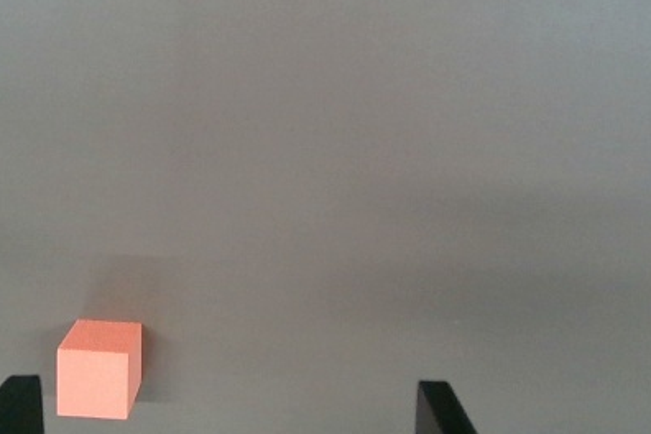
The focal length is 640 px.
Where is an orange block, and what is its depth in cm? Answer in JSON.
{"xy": [99, 354], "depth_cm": 53.7}
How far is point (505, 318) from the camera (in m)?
0.59
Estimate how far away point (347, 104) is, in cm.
55.0
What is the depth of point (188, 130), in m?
0.55
